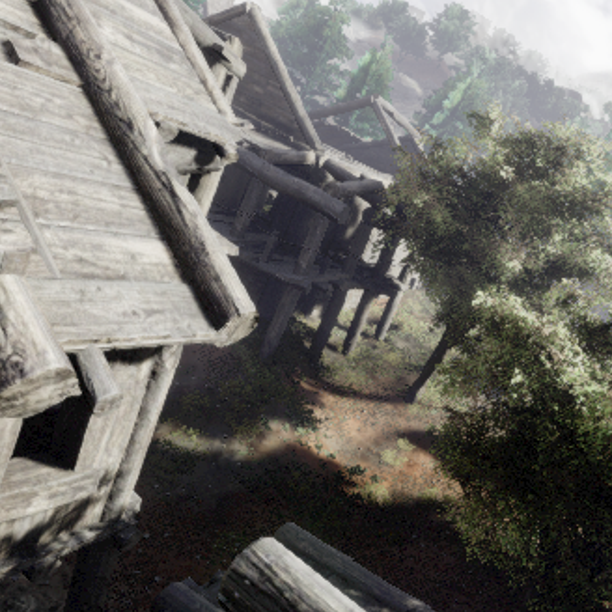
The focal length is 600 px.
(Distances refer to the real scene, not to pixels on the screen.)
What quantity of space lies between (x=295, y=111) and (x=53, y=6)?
13132mm

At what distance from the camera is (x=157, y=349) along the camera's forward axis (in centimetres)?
677

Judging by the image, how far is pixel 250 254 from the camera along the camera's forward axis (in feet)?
58.4

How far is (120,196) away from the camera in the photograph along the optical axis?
6.51 m

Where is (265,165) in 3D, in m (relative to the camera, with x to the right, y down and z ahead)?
(-0.95, -3.94, 17.97)

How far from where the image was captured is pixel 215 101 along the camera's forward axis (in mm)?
9578

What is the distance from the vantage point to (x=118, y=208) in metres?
6.38

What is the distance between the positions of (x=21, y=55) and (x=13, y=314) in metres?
3.31

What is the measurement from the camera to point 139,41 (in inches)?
350

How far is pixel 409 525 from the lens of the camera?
13.9 meters

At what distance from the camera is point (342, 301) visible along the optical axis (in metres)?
19.1

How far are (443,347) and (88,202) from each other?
13491mm

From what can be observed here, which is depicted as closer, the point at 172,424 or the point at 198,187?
the point at 198,187

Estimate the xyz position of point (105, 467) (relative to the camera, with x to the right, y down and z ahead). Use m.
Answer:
(-2.12, 1.80, 6.96)

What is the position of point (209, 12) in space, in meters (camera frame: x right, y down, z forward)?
(-6.86, -22.90, 51.55)

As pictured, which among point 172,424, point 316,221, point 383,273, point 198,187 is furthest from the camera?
point 383,273

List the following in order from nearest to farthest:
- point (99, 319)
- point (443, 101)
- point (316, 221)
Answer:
point (99, 319)
point (316, 221)
point (443, 101)

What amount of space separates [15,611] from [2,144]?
8002 millimetres

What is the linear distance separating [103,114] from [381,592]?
21.9 feet

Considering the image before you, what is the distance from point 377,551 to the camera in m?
13.0

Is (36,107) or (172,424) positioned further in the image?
(172,424)

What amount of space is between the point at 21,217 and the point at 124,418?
241 cm

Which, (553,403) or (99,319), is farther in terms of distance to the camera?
(553,403)
